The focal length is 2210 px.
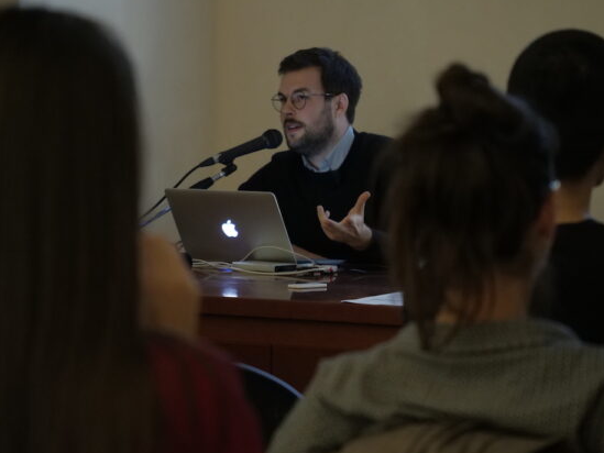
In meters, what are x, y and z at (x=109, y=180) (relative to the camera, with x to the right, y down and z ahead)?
(-0.14, -0.03, 1.56)

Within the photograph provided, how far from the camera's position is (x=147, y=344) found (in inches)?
62.7

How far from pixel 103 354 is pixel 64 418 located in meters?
0.06

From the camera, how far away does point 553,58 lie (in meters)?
2.62

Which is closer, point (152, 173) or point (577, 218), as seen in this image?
point (577, 218)

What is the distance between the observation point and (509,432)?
2049mm

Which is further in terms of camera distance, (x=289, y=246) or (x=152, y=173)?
(x=152, y=173)

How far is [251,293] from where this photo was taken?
16.6 feet

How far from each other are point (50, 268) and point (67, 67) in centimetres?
15

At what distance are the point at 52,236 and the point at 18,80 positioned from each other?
0.12 metres

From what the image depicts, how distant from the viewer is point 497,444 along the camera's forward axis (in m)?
2.00

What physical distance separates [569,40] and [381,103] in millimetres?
5921

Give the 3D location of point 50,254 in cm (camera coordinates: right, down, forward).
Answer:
(-18, 2, 154)

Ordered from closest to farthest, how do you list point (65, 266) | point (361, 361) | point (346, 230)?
point (65, 266) < point (361, 361) < point (346, 230)

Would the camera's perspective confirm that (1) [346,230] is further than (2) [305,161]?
No

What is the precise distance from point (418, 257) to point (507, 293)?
0.10 m

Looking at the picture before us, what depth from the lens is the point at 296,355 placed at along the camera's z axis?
480 centimetres

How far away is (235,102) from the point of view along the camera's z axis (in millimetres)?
9231

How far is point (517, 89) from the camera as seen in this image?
268 cm

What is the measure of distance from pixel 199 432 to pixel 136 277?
12 cm

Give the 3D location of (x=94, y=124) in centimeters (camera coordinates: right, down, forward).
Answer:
(-15, -7, 156)

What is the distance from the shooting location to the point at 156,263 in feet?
5.97

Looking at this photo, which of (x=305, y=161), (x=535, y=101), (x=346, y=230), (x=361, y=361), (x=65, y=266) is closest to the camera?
(x=65, y=266)
